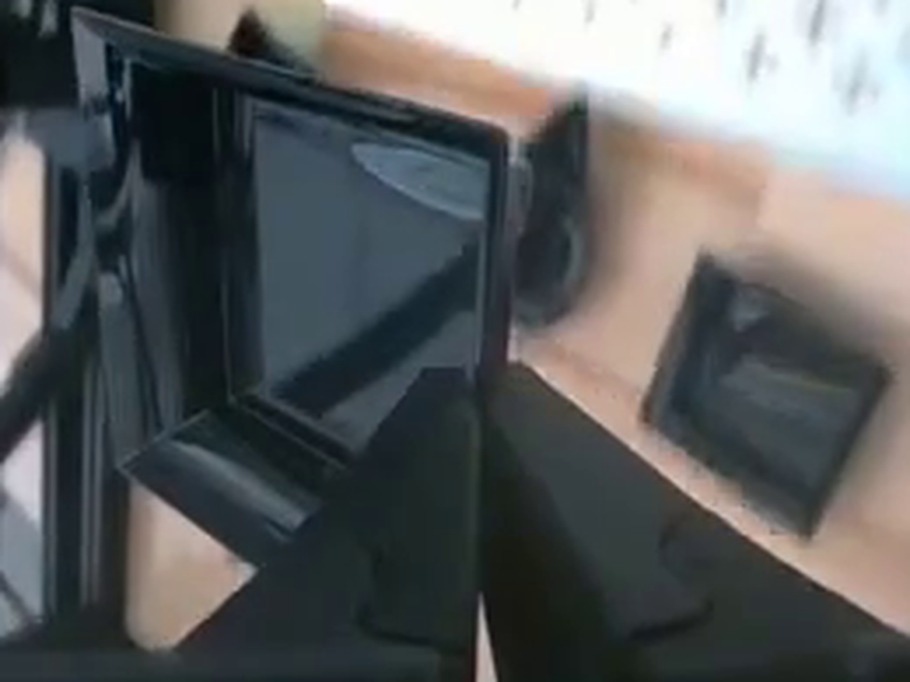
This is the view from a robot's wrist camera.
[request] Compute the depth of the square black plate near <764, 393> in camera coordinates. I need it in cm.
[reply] Approx. 32.0cm.
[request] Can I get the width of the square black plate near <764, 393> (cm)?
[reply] Approx. 5.8cm.
